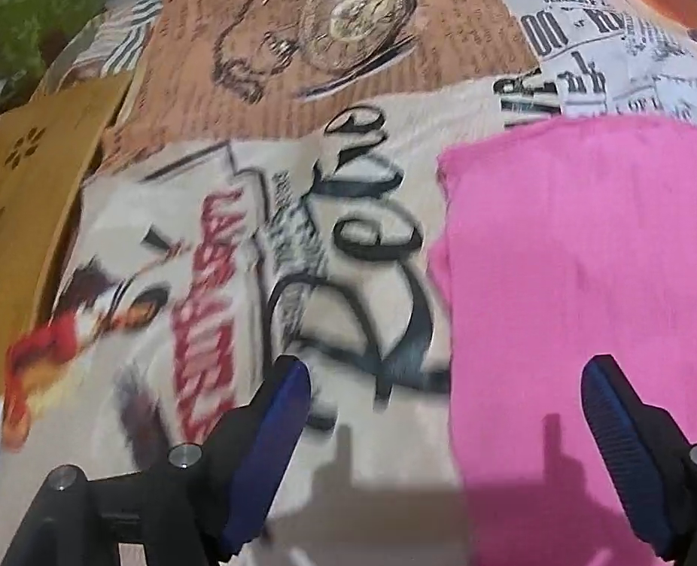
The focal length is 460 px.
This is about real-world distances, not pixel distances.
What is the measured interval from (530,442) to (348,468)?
7.5 centimetres

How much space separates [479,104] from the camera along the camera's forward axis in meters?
0.284

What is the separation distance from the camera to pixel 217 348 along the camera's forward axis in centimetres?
23.4

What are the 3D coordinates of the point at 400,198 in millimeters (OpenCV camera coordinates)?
(30, -50, 268)

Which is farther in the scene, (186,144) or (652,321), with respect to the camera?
(186,144)

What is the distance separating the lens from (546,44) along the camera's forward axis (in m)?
0.320

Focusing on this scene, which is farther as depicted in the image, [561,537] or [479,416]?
[479,416]

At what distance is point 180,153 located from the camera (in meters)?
0.383

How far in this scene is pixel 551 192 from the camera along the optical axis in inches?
8.19

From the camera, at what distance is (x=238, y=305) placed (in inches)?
9.98

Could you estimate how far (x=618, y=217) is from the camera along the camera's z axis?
0.612 ft

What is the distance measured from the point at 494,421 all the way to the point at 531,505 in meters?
0.037

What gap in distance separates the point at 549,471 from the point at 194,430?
161 millimetres

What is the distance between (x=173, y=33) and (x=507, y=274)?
1.624 feet

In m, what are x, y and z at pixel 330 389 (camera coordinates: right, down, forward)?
(-0.009, 0.047, 0.202)

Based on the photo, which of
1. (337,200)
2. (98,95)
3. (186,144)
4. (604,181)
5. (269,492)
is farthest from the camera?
(98,95)

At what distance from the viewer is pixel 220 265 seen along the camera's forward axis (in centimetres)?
30.1

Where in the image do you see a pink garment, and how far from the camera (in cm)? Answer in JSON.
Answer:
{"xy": [668, 286], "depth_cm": 16.6}
